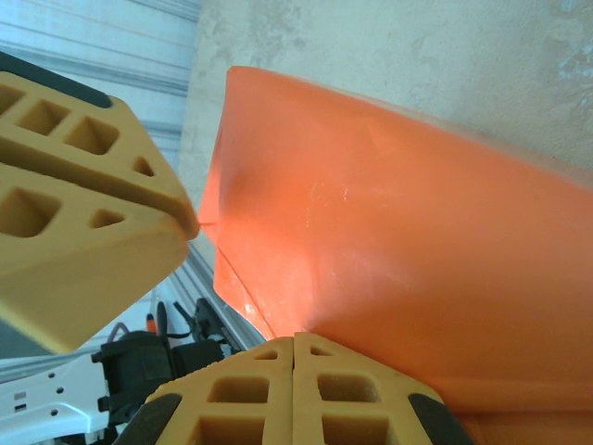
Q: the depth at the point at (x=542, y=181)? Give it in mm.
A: 62 mm or so.
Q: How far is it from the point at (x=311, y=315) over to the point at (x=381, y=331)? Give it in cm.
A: They're about 2.1 cm apart.
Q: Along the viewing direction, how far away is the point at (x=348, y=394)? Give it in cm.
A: I'd estimate 7.4 cm.
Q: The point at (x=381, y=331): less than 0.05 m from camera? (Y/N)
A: N
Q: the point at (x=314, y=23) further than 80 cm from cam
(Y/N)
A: N
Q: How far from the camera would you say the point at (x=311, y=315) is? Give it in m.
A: It's about 0.094 m away.
